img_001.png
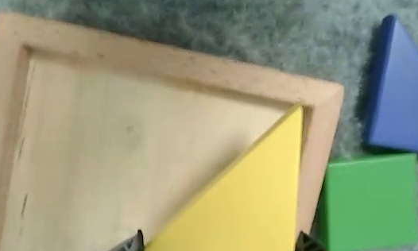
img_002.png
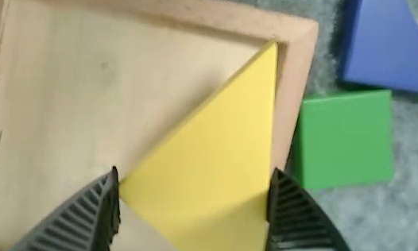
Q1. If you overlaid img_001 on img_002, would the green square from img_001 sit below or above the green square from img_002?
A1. Below

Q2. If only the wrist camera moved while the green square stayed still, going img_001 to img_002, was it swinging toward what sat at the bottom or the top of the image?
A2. The bottom

